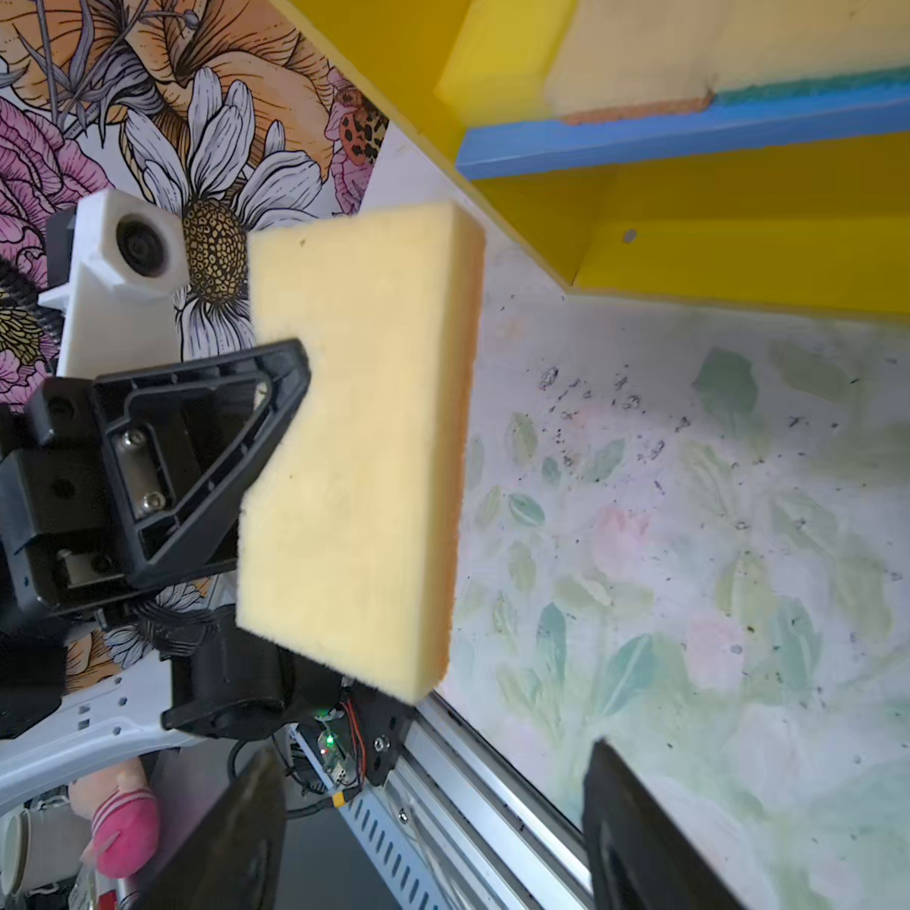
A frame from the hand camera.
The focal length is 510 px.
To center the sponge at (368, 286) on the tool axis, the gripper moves 1.5 centimeters to the left and 7.1 centimeters up.
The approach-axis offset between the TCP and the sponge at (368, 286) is 7.6 centimeters.
